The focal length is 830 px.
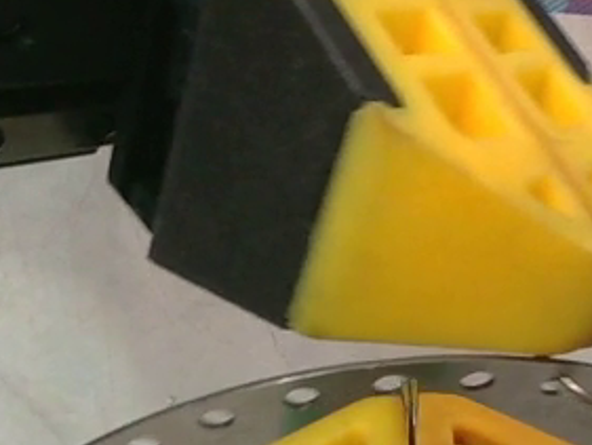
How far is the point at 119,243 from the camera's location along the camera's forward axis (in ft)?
1.55

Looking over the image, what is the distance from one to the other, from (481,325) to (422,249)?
0.042ft

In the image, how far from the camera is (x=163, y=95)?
132 mm

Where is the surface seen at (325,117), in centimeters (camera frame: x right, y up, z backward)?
(0.4, 1.2, -9.4)

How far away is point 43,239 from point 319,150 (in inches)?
15.47

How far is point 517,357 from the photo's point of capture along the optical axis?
103 millimetres

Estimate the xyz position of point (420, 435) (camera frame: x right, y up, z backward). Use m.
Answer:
(0.012, -0.021, -0.082)

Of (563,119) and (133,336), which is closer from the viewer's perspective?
(563,119)

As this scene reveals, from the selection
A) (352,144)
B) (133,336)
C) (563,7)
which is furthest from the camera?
(563,7)

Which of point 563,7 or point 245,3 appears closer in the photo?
point 245,3

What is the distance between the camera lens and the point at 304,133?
0.321ft

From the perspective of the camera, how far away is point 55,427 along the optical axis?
0.39 meters

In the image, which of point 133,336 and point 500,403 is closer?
point 500,403

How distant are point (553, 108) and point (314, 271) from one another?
4.3 cm

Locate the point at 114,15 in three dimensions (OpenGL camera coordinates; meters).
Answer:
(-0.027, 0.031, -0.125)

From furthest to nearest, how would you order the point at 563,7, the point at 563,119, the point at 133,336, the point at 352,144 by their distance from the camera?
the point at 563,7, the point at 133,336, the point at 563,119, the point at 352,144

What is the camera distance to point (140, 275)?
1.504 ft

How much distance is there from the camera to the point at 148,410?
40.5cm

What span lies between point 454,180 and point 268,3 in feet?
0.10

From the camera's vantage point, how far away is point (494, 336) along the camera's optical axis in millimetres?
100

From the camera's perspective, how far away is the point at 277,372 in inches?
16.90

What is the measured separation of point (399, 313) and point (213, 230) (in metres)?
0.03
